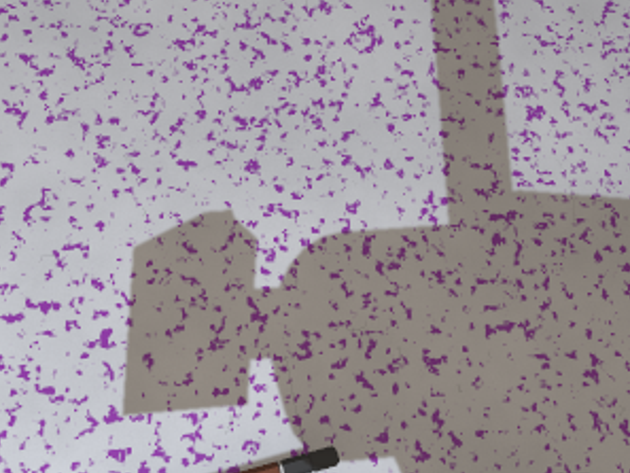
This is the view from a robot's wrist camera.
Q1. Tell me how far it is between the spot at <469, 255> and the spot at <467, 346>. [centimeters]
A1. 3.8cm

Q2. Camera distance of the spot at <30, 102>? [centimeters]
A2. 29.1cm

Q3. The spot at <88, 276> is less than 70cm from camera, true?
A3. yep

Q4. From where this photo was taken, how far away is the spot at <270, 465>? [centimeters]
A4. 25.8cm

Q5. how far away is the spot at <88, 276> from the spot at <334, 272>
[centimeters]
A5. 9.7cm

